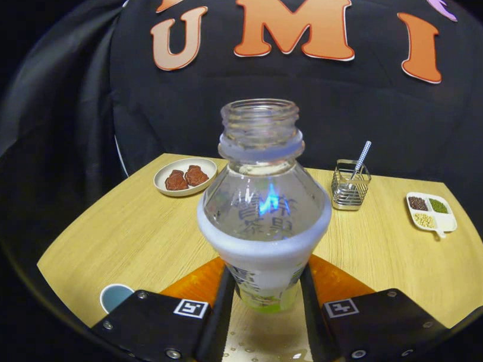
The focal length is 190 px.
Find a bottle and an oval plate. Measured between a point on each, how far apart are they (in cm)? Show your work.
Bottle: at (265, 208), depth ≈ 7.5 cm
Oval plate: at (183, 164), depth ≈ 58.6 cm
Offset across the image ≈ 28.3 cm
Depth offset = 58.6 - 7.5 = 51.1 cm
Distance = √(offset across the image² + depth offset²) = √(28.3² + 51.1²) = 58.4 cm
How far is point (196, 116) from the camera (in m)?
0.670
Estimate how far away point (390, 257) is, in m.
0.279
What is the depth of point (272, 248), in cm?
7.2
